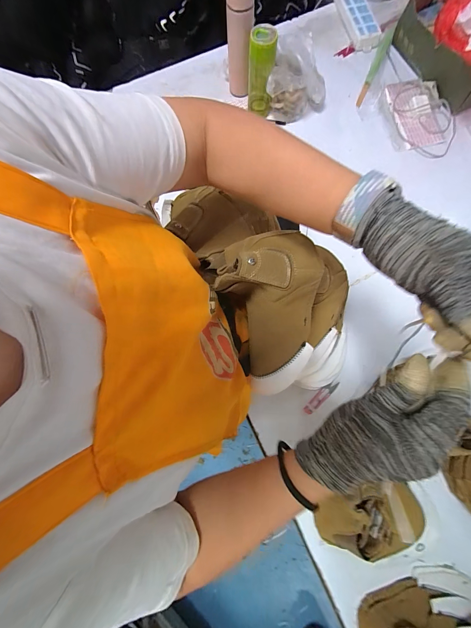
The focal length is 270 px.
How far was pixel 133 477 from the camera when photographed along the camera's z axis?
0.197 m

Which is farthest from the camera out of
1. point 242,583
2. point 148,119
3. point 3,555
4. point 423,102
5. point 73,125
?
point 242,583

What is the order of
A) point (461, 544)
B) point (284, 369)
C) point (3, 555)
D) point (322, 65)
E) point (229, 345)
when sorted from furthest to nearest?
point (322, 65) > point (461, 544) > point (284, 369) > point (229, 345) > point (3, 555)

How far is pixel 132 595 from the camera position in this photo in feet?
0.724

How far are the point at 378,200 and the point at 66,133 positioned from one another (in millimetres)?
245

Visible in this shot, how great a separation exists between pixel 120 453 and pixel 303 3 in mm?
2209

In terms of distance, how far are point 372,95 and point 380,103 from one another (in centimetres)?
3.7

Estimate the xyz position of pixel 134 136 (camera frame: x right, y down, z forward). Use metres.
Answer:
(-0.086, -0.152, 0.234)

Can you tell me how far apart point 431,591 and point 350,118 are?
1.189 meters

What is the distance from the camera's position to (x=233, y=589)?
1.278m

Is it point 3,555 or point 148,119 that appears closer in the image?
point 3,555

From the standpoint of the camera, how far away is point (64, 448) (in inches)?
6.56

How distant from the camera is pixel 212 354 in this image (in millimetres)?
315

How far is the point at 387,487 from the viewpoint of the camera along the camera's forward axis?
0.415 meters

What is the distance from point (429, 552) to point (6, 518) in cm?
77.0

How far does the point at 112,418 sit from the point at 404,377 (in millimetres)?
228

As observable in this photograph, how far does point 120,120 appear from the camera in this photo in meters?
0.226

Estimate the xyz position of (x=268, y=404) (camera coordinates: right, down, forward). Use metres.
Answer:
(0.078, 0.211, 0.640)

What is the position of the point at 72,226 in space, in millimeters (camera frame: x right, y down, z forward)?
(-117, -63, 198)

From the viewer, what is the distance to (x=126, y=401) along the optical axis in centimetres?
20.3

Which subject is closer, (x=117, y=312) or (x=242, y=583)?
(x=117, y=312)

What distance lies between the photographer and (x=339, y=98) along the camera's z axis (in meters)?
0.859
